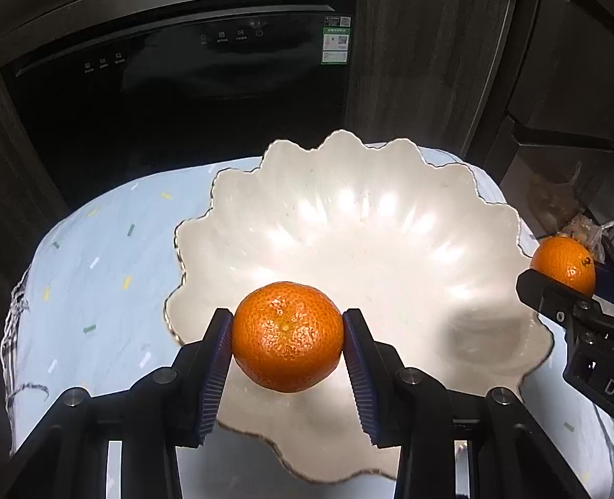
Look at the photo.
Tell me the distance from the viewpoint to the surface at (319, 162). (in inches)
It's 11 inches away.
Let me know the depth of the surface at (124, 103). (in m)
0.41 metres or so.
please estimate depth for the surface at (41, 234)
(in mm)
Estimated at 474 millimetres.
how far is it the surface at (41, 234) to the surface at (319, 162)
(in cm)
roughly 58 centimetres
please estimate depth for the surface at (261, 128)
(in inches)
Roughly 21 inches.
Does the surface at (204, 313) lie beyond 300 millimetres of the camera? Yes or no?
no
